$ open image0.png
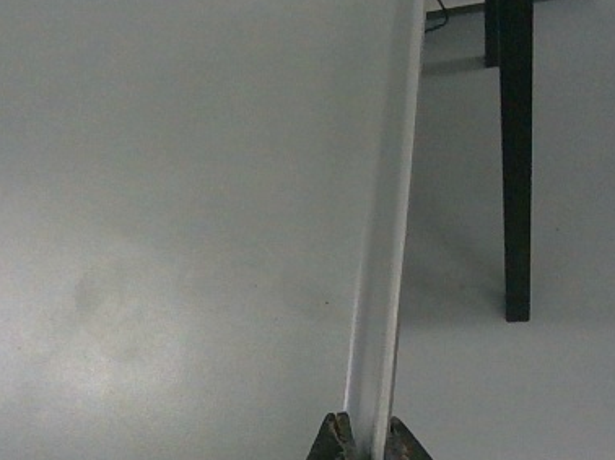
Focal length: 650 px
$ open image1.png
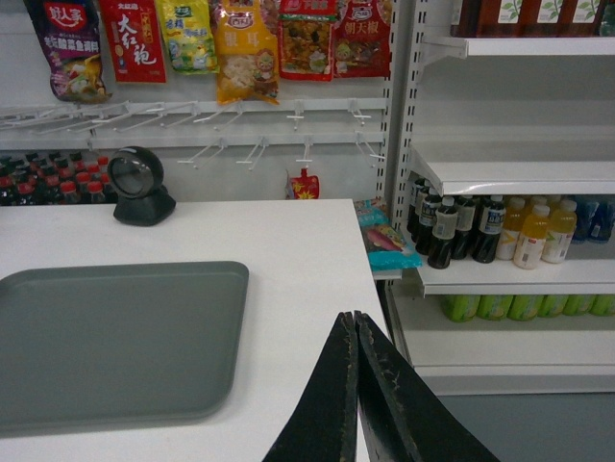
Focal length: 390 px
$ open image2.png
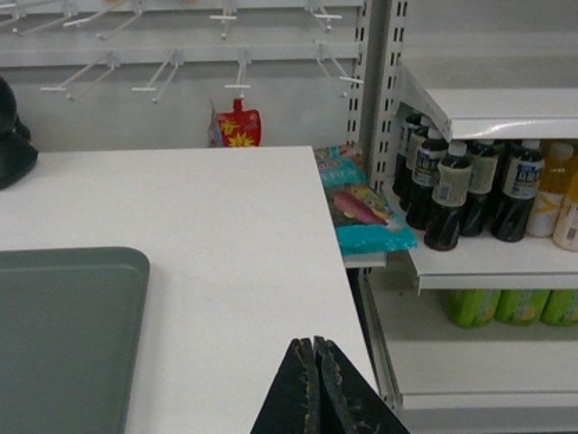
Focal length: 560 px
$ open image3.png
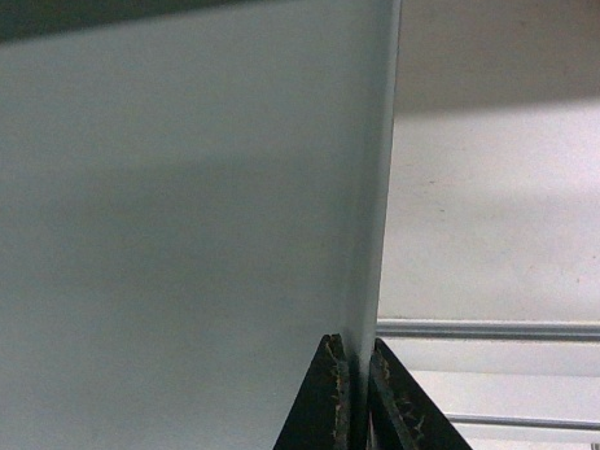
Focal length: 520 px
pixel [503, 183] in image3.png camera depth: 28.2 cm
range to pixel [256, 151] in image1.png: 116.9 cm
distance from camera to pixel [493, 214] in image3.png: 27.4 cm
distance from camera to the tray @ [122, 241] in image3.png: 13.5 cm
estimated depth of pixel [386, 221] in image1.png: 113.5 cm
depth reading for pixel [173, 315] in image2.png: 45.3 cm
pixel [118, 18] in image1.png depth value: 95.3 cm
